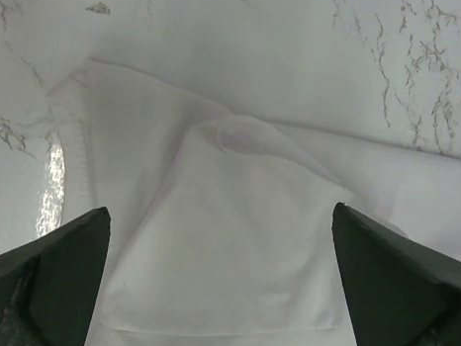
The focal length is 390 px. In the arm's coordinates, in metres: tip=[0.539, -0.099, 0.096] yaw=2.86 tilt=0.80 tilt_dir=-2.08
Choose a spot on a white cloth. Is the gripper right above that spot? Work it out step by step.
White cloth: at (222, 305)
Going straight down, the gripper lands at: (191, 187)
Offset right in the image ≈ 0.019 m
Offset up in the image ≈ -0.077 m
Image right, in the arm's axes = (cos(yaw), sin(yaw)) = (cos(2.86), sin(2.86)) = (-0.961, 0.278)
Image up, in the arm's axes = (-sin(yaw), cos(yaw)) = (-0.278, -0.961)
Move = offset right * image right + offset up * image up = 0.019 * (-0.961, 0.278) + (-0.077) * (-0.278, -0.961) = (0.003, 0.079) m
Target = tip + move = (0.539, -0.099) + (0.003, 0.079) = (0.542, -0.020) m
Distance to move = sqrt(0.003^2 + 0.079^2) = 0.079 m
Lined up (within 0.02 m)? 0.079 >= 0.02, so no
